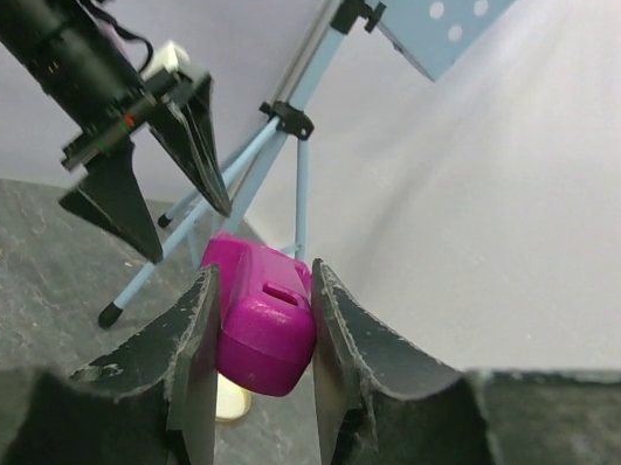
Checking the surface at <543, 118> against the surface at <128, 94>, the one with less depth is the surface at <128, 94>.
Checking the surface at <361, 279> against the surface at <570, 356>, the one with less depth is the surface at <570, 356>.
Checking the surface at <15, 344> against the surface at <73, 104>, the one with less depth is the surface at <73, 104>.
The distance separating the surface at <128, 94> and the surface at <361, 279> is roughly 61 cm.
